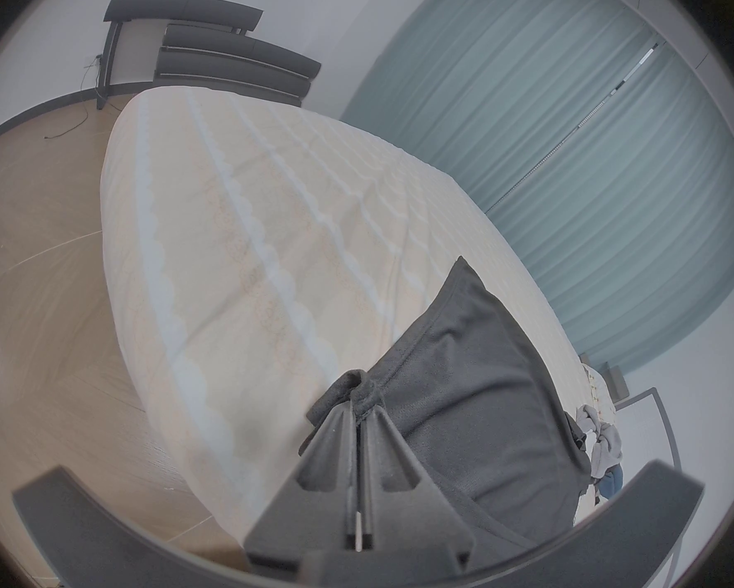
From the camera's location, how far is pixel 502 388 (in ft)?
0.724

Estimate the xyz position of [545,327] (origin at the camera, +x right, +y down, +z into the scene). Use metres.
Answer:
(0.611, 0.112, 0.610)

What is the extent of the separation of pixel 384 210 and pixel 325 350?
23.3 centimetres

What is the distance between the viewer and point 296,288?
0.149 m

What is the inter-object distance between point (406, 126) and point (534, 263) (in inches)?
55.91

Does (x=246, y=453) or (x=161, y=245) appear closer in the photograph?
(x=246, y=453)

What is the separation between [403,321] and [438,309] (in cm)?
5.9

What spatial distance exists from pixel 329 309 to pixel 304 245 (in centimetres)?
6.1

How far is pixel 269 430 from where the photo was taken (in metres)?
0.093

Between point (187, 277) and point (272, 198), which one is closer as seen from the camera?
point (187, 277)

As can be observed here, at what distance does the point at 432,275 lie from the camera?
277mm

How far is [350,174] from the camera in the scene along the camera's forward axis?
30.9 cm

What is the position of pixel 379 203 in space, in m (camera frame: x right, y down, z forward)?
(0.019, -0.133, 0.304)

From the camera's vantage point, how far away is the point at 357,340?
15.6cm

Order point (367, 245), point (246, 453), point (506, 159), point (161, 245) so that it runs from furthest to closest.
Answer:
point (506, 159)
point (367, 245)
point (161, 245)
point (246, 453)

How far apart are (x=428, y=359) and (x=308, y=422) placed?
0.360 ft

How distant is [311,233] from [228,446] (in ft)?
0.556

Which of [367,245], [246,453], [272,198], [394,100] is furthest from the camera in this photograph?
[394,100]

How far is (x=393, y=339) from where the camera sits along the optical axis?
6.96 inches

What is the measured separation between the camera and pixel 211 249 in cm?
12.4

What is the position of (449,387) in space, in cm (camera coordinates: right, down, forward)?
(7.0, 7.8, 16.6)

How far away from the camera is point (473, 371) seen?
0.653ft

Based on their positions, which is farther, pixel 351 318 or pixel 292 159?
pixel 292 159
